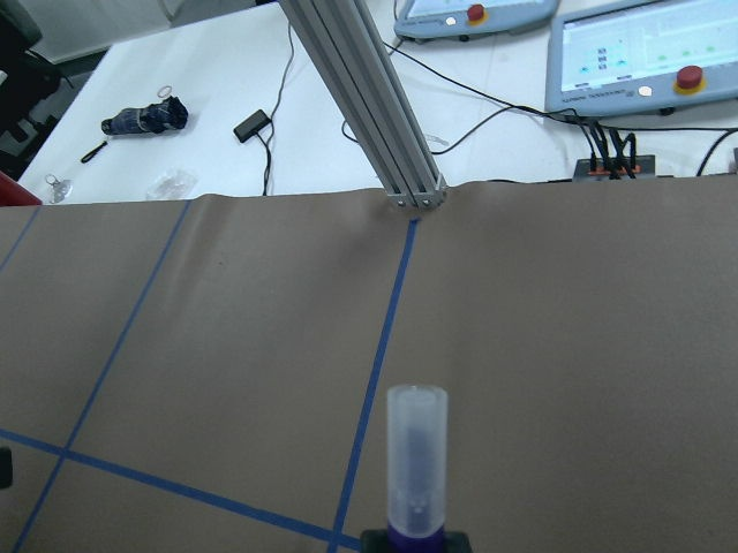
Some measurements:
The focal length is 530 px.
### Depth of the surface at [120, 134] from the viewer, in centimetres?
125.9 cm

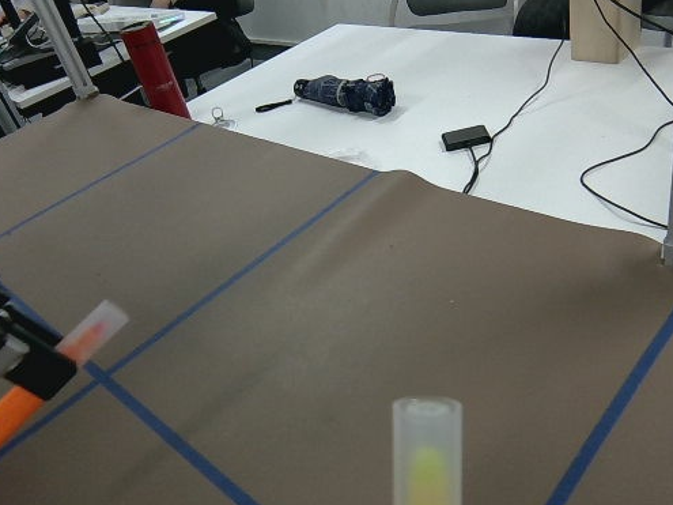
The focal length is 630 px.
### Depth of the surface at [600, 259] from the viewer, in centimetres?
56.3 cm

